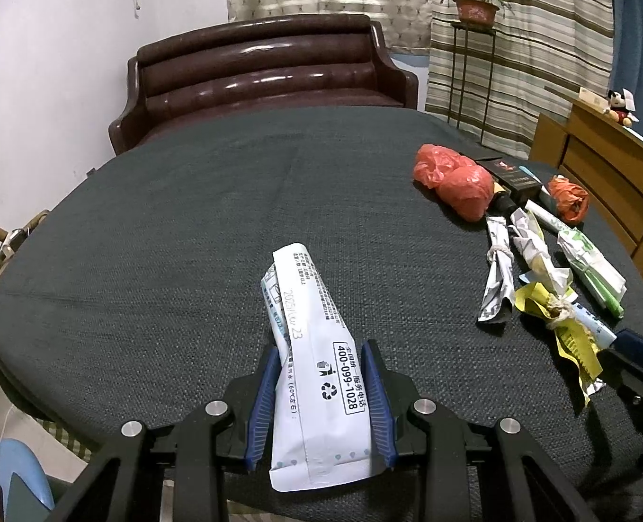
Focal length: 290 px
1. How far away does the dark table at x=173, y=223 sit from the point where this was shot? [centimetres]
21.9
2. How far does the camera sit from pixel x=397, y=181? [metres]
0.250
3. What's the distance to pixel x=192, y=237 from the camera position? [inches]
8.0
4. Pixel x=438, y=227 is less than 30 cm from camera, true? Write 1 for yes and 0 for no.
1
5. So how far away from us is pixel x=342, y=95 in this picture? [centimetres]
159.5
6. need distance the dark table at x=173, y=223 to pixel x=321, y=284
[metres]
0.168
